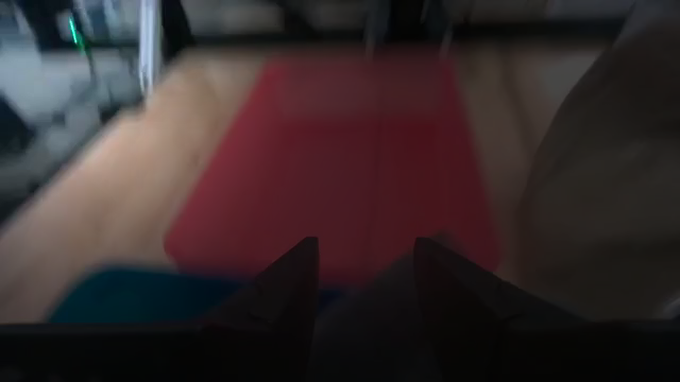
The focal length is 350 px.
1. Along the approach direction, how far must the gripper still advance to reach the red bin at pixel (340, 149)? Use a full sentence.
The approach depth from the fingertips to the red bin at pixel (340, 149) is about 10.2 inches.
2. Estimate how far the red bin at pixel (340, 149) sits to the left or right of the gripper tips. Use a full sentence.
The left/right displacement of the red bin at pixel (340, 149) relative to the tool tip is 0.3 inches left.
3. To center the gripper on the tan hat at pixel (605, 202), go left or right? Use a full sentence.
The lateral correction needed for the tan hat at pixel (605, 202) is to the right.
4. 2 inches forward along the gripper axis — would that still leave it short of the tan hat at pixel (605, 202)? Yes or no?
yes
